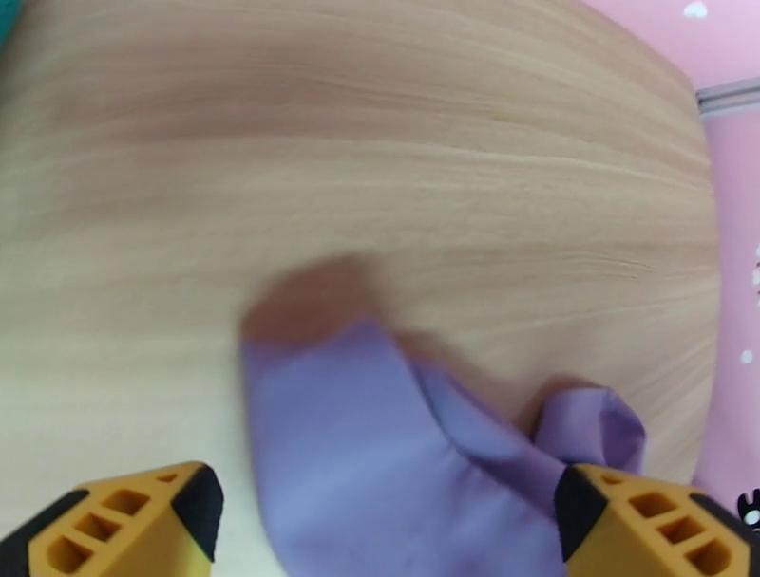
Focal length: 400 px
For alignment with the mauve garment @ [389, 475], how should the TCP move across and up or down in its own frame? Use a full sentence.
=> To center the mauve garment @ [389, 475] on the tool axis, the gripper moves 1 mm right and 102 mm down.
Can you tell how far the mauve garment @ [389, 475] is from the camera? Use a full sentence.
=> The estimated depth of the mauve garment from the camera is 210 mm.
